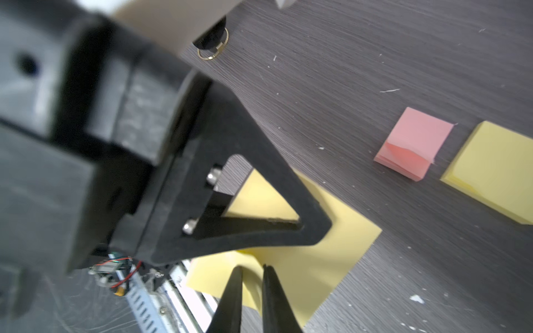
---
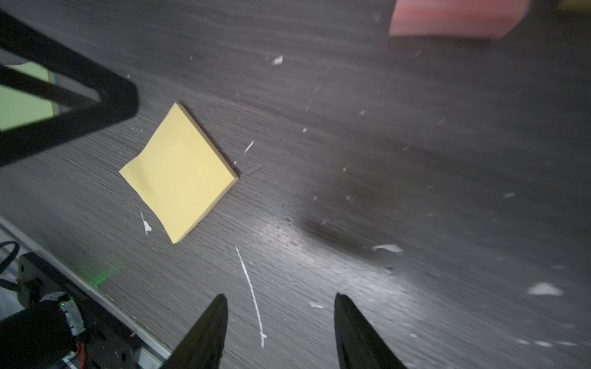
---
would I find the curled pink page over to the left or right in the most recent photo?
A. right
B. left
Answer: A
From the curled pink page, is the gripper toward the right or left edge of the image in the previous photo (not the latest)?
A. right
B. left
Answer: B
